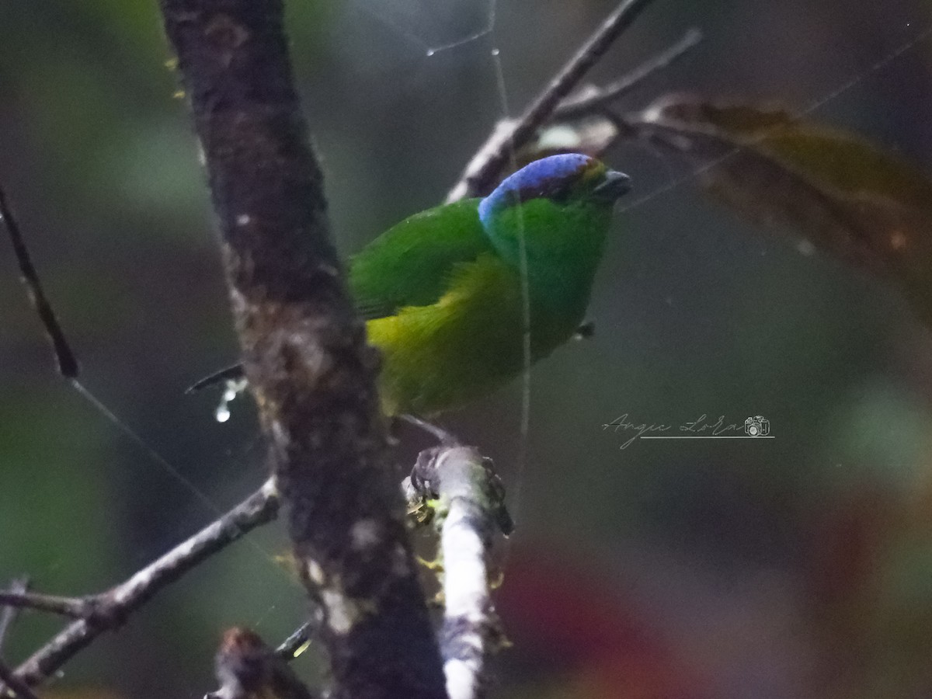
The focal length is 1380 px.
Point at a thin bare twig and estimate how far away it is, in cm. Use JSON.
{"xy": [150, 582], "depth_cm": 26.7}
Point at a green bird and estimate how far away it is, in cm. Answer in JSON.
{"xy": [483, 284], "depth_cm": 30.5}
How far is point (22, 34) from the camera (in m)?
0.289
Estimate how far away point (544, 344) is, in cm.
29.6
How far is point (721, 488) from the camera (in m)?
0.283
